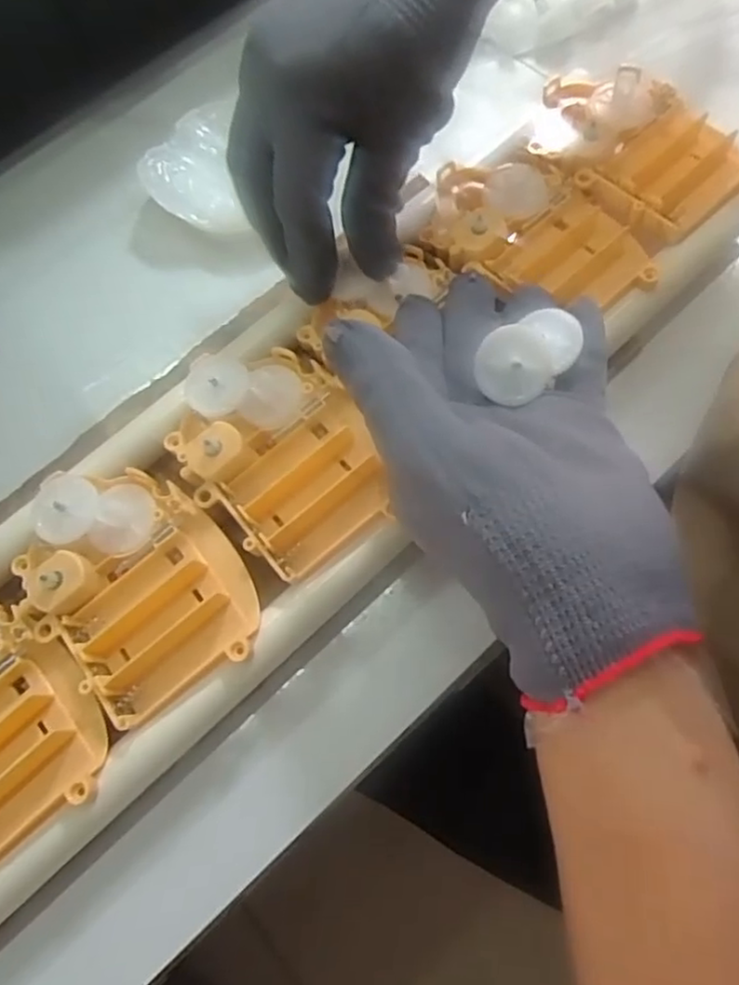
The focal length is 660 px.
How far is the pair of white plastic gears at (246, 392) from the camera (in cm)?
27.5
